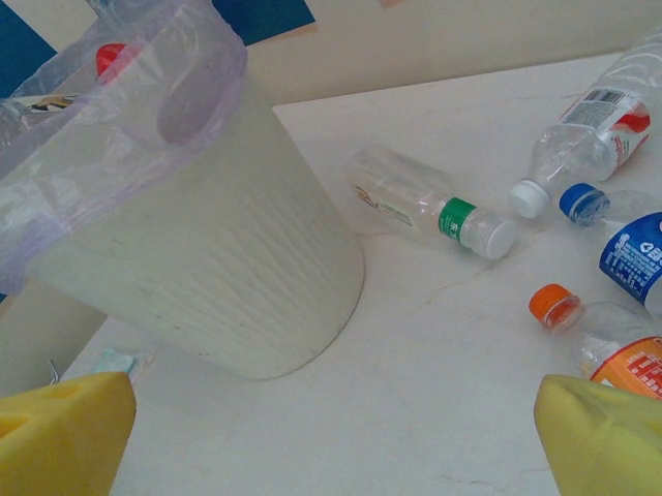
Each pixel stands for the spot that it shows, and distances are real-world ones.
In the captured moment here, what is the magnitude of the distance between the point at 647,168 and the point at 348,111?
458 mm

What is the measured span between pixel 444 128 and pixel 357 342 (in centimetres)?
30.9

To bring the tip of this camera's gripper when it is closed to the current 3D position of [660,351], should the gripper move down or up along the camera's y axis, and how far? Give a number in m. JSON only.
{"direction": "down", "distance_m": 0.025}

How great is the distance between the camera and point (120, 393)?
0.09 metres

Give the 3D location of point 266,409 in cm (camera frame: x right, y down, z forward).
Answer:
(-6.4, 16.4, 41.1)

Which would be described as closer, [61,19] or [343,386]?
[343,386]

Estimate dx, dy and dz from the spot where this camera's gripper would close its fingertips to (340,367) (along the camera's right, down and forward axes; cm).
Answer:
(1.0, 8.3, 30.2)

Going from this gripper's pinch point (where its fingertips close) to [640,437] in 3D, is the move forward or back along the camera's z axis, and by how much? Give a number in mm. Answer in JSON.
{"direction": "back", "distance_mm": 30}

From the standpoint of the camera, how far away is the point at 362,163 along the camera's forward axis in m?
0.46

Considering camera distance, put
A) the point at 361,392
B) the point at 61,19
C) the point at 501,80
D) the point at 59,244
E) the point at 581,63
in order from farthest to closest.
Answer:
the point at 61,19, the point at 501,80, the point at 581,63, the point at 361,392, the point at 59,244

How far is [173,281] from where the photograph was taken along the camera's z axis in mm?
282

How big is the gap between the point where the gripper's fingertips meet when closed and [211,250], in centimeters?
21.0

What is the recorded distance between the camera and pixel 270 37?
0.75m

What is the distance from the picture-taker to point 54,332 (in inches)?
27.59

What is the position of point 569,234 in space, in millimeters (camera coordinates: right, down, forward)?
(212, -12, 355)

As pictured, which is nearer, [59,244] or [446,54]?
[59,244]

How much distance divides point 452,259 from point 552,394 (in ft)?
1.07

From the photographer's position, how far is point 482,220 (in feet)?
1.16

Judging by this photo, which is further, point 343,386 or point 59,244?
point 343,386

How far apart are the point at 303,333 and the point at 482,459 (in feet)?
0.58

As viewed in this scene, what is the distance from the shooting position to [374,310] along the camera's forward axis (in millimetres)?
415

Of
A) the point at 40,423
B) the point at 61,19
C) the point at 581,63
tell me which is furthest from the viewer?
the point at 61,19

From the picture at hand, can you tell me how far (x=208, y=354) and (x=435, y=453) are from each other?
0.21 m

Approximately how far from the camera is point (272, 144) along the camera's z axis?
1.046 feet

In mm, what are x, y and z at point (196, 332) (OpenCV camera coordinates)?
(-108, 69, 330)

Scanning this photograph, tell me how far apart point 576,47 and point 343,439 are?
53.3cm

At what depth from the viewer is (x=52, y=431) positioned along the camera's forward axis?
0.07m
